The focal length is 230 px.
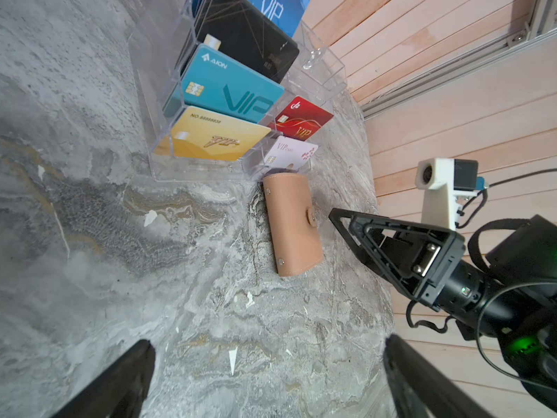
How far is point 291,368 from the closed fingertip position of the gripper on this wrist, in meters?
0.20

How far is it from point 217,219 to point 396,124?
71.2cm

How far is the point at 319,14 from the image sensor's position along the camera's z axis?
1.595 feet

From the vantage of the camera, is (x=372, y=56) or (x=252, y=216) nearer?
(x=252, y=216)

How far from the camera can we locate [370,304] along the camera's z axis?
1.614ft

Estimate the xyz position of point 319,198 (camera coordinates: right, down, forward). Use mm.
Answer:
(66, -16, 391)

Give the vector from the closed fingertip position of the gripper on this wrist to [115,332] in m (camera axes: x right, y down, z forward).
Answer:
(-0.095, 0.017, 0.044)

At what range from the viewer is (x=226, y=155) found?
0.23m

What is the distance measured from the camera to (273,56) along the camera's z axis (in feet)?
0.61

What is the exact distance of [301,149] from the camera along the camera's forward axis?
0.924 ft

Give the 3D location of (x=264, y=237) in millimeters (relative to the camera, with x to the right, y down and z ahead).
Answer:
(-17, 31, 262)

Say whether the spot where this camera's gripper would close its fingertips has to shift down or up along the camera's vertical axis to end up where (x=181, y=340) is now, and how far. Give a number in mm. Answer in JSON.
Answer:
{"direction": "down", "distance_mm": 37}

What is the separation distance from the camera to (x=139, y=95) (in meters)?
0.18

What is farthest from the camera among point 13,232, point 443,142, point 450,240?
point 443,142

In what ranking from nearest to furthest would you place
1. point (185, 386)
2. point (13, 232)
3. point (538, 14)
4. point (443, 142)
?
point (13, 232) < point (185, 386) < point (538, 14) < point (443, 142)

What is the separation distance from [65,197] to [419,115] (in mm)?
818

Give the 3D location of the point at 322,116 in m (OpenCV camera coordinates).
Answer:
(0.050, -0.101, 0.280)

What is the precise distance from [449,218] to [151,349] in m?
0.28

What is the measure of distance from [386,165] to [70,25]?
0.76 m

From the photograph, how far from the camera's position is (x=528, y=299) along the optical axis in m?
0.24

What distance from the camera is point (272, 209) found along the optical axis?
26.0cm

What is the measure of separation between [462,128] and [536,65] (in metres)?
0.17

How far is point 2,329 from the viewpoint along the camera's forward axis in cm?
10.2

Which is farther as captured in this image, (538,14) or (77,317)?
(538,14)

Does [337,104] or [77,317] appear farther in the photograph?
[337,104]

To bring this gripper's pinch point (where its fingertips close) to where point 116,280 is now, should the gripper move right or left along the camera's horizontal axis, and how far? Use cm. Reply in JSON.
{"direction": "left", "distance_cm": 9.7}

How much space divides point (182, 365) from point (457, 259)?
247 mm
